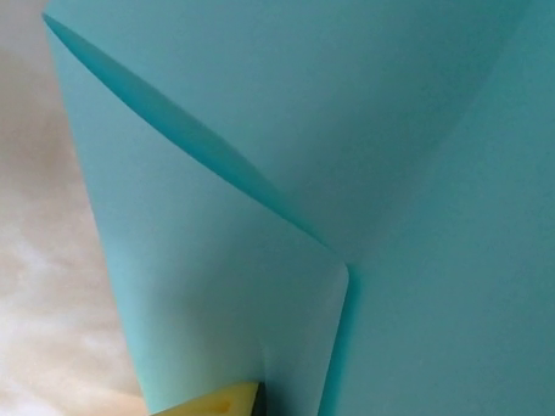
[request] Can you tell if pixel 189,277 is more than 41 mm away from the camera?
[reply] yep
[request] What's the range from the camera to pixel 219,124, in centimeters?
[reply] 6.6
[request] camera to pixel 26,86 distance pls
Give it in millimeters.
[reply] 66
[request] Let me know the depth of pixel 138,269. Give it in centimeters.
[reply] 7.8
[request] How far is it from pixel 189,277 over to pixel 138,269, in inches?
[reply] 0.3
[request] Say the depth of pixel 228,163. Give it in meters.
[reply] 0.069
